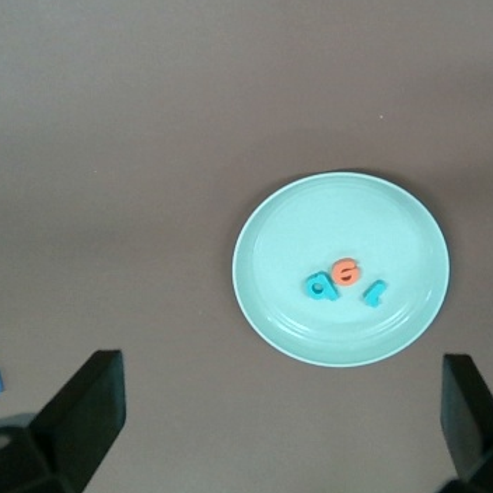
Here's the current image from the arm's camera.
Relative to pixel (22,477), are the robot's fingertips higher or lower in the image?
The robot's fingertips are higher in the image.
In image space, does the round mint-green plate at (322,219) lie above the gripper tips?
Yes.
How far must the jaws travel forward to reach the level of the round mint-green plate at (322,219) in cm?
Approximately 34cm.
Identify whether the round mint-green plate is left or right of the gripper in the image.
My answer: right.
